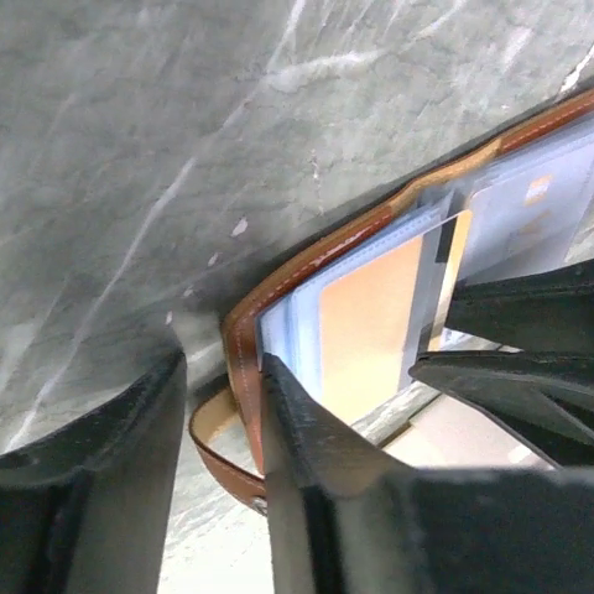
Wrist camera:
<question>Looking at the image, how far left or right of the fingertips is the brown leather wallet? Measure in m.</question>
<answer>0.004 m right</answer>
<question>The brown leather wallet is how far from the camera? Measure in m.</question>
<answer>0.172 m</answer>
